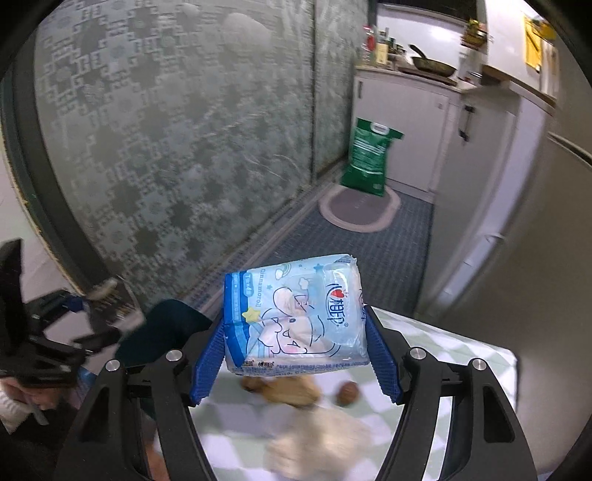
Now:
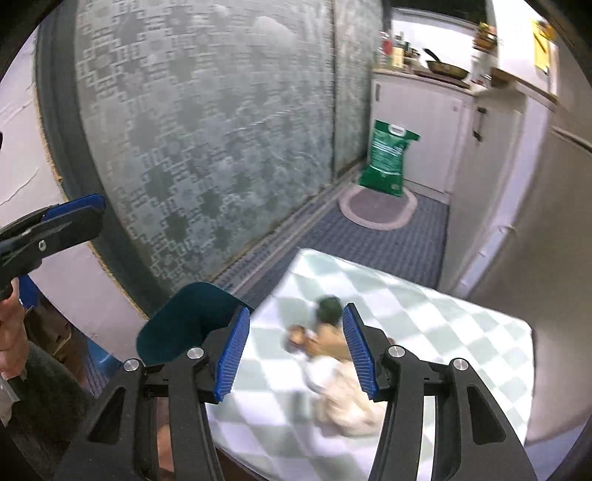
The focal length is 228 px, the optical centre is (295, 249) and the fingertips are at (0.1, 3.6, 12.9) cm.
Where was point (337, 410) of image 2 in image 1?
[287, 461]
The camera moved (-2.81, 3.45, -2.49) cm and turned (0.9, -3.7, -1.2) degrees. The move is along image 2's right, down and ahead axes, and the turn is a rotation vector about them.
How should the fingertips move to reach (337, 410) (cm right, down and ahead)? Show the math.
Same point in image 1: (287, 461)
Lens distortion: too large to triangulate
Depth by eye ≈ 12.3 cm
Right of the camera ≈ 2.8 cm
Down from the camera ≈ 10.8 cm
From the fingertips = (right, down, depth) - fingertips = (2.8, 10.8, 12.3) - (0.1, 3.6, 12.9) = (2.7, 7.2, -0.6) cm
Between the fingers? no
